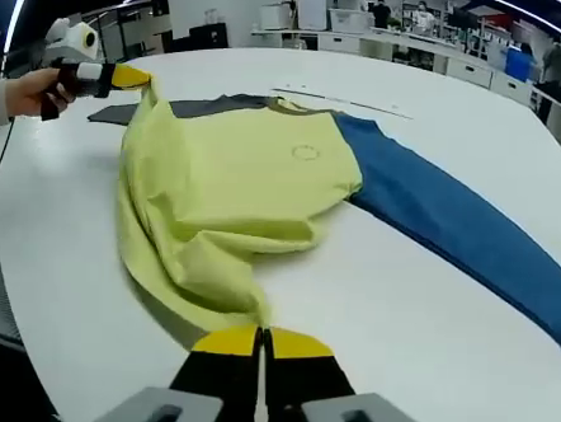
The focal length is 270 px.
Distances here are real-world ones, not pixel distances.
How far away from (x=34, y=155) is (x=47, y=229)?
33.2 centimetres

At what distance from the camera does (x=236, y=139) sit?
0.330 m

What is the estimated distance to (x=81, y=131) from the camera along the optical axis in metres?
0.435

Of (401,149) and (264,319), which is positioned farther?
(401,149)

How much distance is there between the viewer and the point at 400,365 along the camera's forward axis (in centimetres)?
12.9

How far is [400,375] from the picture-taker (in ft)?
0.407

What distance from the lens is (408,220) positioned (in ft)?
0.711

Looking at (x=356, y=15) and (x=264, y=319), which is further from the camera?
(x=356, y=15)

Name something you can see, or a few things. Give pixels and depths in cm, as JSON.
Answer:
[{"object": "blue sleeve", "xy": [460, 219], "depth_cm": 21.5}, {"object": "white table", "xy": [409, 346], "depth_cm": 13.8}]

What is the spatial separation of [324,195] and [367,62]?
793mm

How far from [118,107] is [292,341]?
2.162 ft

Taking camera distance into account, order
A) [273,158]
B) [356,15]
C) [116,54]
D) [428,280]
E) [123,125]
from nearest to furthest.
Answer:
[428,280], [273,158], [123,125], [356,15], [116,54]

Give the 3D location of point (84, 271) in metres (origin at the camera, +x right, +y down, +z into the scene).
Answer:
(-0.166, 0.054, 0.181)

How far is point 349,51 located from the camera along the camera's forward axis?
192.1 centimetres

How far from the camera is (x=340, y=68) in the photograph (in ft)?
2.315

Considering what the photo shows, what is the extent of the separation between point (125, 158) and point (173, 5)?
11.028ft

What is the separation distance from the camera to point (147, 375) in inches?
4.90

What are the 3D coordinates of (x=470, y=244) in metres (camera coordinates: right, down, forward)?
(0.168, 0.031, 0.192)
